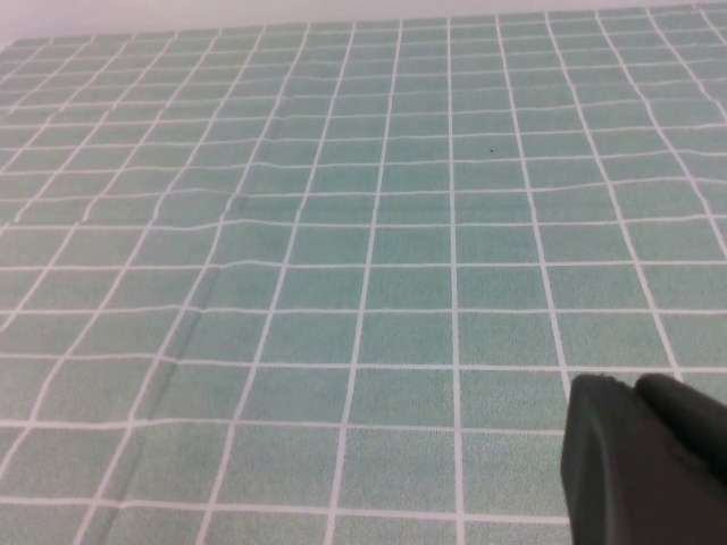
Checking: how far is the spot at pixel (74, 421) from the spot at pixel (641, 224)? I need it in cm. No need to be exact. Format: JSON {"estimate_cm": 29}
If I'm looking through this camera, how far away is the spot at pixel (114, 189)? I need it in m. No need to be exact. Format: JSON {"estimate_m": 0.45}
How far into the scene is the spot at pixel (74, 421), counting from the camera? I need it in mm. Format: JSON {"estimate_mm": 292}
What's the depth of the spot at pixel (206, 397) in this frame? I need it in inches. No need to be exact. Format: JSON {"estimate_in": 12}
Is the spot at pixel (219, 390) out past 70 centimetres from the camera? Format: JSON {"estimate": false}
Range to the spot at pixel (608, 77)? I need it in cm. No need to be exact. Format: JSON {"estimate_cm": 50}
